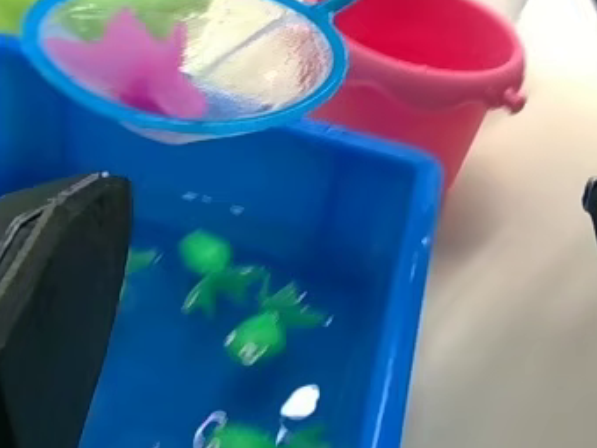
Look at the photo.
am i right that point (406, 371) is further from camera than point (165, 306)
No.
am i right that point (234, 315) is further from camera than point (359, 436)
Yes.
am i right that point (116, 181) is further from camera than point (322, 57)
No.
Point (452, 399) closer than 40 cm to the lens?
Yes.
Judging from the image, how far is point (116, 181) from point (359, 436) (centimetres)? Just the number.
10.5
